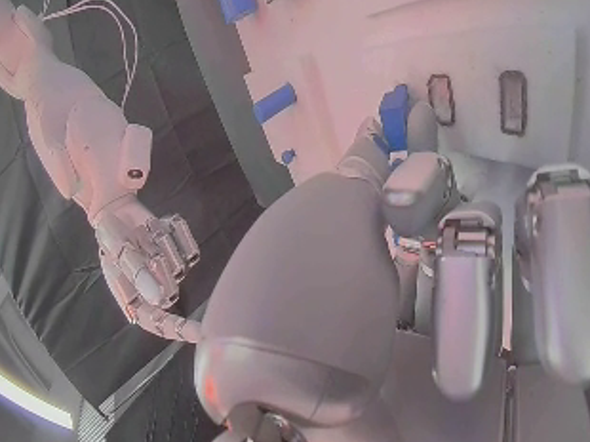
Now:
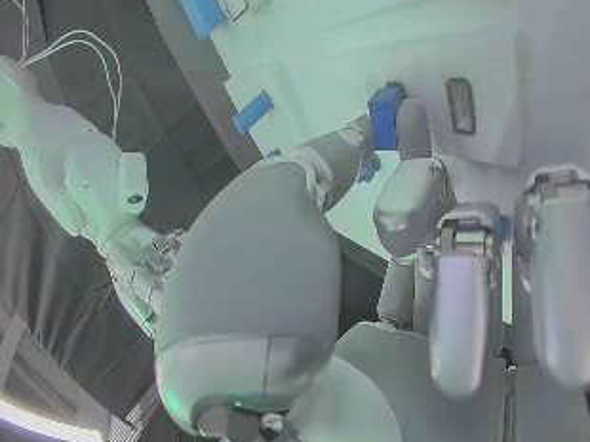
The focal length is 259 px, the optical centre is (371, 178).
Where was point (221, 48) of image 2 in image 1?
[246, 39]
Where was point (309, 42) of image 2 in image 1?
[347, 31]
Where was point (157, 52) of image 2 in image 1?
[175, 44]
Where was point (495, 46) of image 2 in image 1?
[555, 40]
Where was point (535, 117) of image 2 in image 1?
[585, 120]
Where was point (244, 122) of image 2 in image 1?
[260, 114]
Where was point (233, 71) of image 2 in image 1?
[255, 64]
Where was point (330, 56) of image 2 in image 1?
[369, 47]
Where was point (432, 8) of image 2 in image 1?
[490, 0]
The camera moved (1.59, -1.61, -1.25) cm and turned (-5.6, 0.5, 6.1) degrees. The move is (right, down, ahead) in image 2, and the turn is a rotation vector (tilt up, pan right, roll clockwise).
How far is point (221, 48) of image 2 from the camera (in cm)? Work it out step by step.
Match in image 1: (246, 39)
Lens distortion: too large to triangulate
Depth ~ 26.3 cm
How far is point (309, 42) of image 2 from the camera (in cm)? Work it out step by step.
Match in image 1: (347, 31)
Lens distortion: too large to triangulate
Depth ~ 16.0 cm
